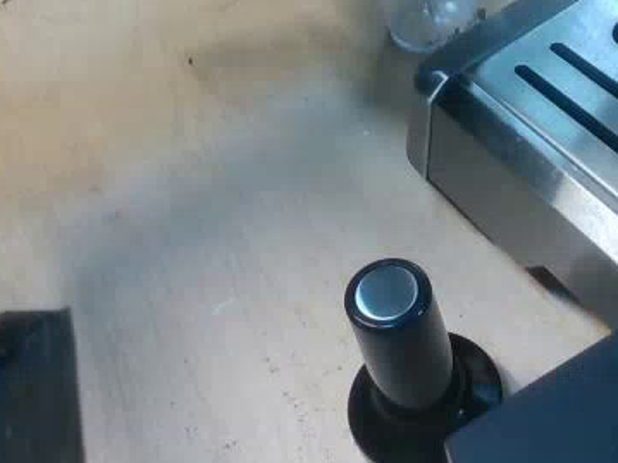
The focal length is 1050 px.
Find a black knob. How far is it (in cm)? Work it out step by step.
Pixel: (426, 379)
Opposite edges: (349, 420), (460, 335)
Size in pixels = sqrt((460 - 349)^2 + (420 - 335)^2) = 140 px
Real size: about 4.4 cm
Distance = focal length * real size / size in pixels = 1050 * 4.4 / 140 = 33.0 cm
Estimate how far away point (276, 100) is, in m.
0.46
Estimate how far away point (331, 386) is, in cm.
35.3
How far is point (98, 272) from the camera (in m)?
0.41
